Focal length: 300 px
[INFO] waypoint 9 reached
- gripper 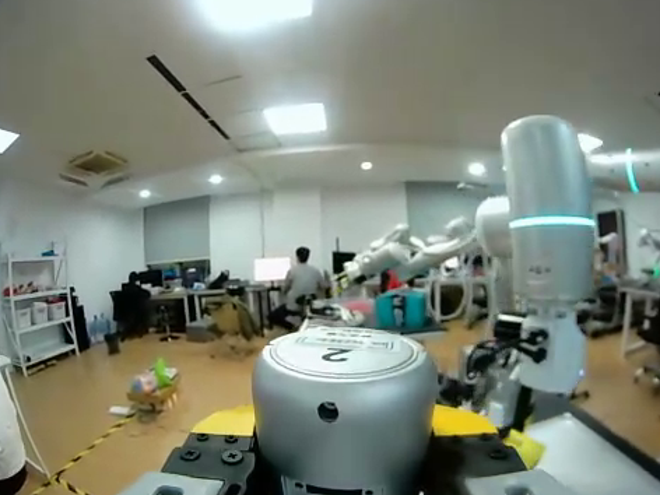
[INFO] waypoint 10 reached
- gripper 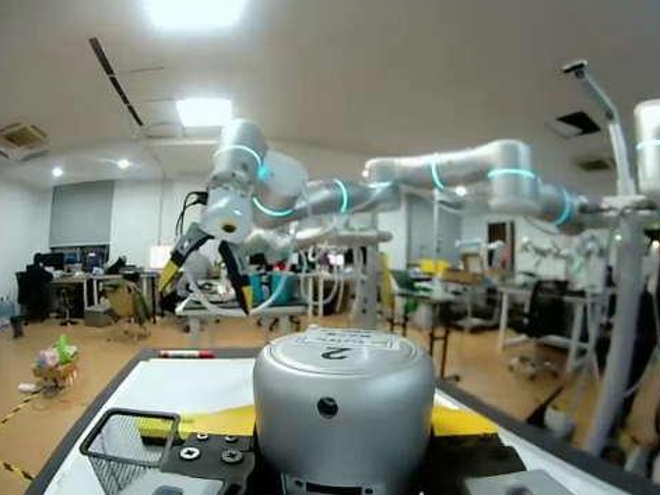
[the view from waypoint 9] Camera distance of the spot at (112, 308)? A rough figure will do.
13 feet

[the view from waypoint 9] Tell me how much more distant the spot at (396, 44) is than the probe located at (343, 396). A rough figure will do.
6 feet

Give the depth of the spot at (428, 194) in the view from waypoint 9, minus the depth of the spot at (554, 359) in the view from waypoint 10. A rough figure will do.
8 feet

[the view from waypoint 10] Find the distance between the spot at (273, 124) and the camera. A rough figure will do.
11 feet

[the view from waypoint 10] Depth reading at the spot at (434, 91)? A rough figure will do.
8 feet

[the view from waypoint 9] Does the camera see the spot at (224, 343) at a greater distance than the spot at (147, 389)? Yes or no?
yes

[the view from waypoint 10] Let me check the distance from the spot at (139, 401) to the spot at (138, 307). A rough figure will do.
11 feet

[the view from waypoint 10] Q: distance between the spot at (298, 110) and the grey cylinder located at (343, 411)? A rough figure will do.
11 feet

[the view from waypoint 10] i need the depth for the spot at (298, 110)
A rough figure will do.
10 feet

